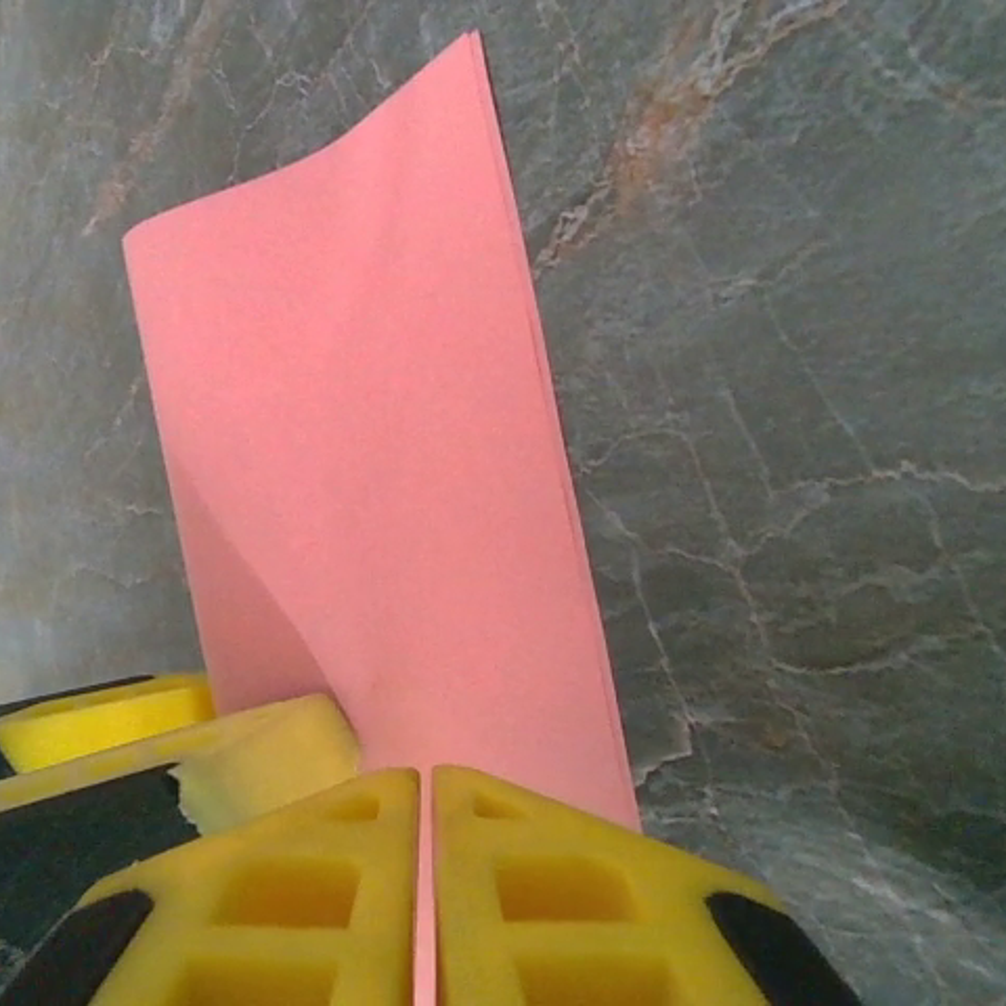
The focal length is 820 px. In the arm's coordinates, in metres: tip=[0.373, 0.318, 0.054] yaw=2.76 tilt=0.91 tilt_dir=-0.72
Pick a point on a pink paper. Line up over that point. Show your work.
Pink paper: at (382, 539)
Where the gripper would land: (610, 719)
Gap right in the image ≈ -0.047 m
Gap up in the image ≈ 0.018 m
Image right, in the arm's axes = (cos(yaw), sin(yaw)) = (cos(2.76), sin(2.76)) = (-0.928, 0.372)
Image up, in the arm's axes = (-sin(yaw), cos(yaw)) = (-0.372, -0.928)
Move = gap right × image right + gap up × image up = -0.047 × (-0.928, 0.372) + 0.018 × (-0.372, -0.928) = (0.037, -0.034) m
Target = tip + move = (0.373, 0.318) + (0.037, -0.034) = (0.410, 0.284) m
Distance to move = √(0.037² + (-0.034)²) = 0.050 m
Already lined up (within 0.02 m)? 0.050 ≥ 0.02, so no
